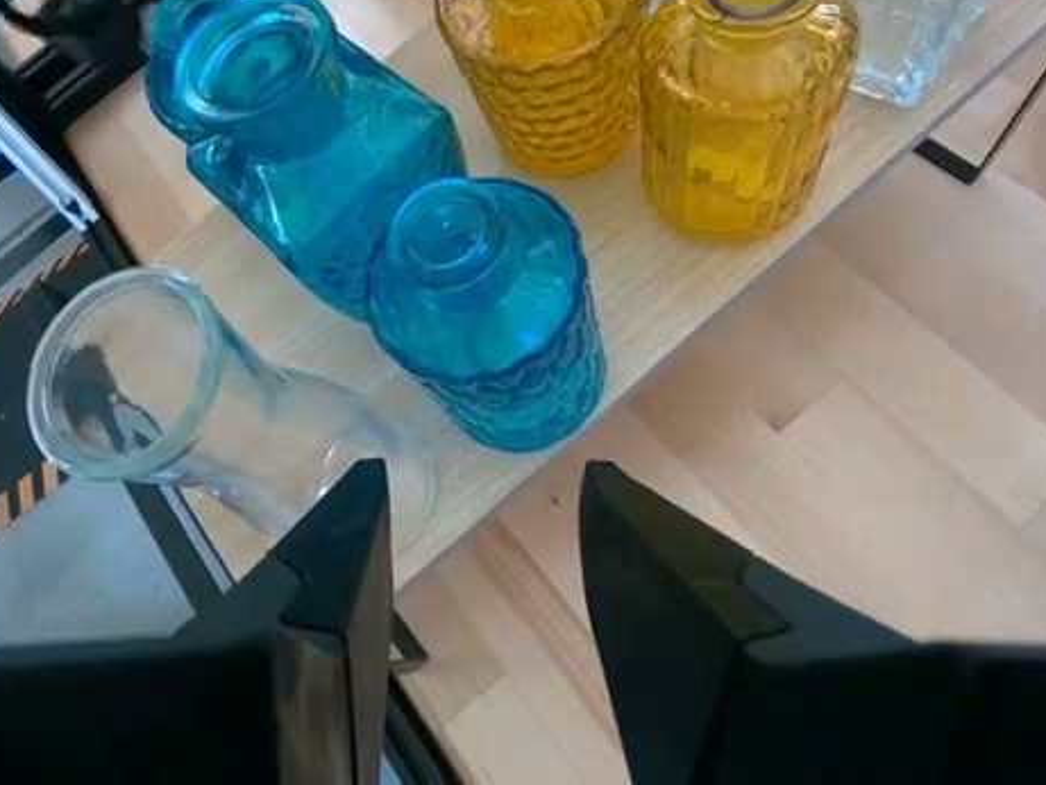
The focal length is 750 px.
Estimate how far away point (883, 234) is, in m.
0.404
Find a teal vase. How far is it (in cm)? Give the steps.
Position in the image: (484, 309)
Opposite edges: (378, 337), (592, 294)
Size in the image = √((592 − 378)² + (337 − 294)²) = 218 px
Physical size ≈ 5.9 cm
Distance from the camera = focal length × physical size / size in the image = 750 × 5.9 / 218 = 20.3 cm
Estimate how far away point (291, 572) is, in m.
0.077
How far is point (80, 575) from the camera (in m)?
1.391
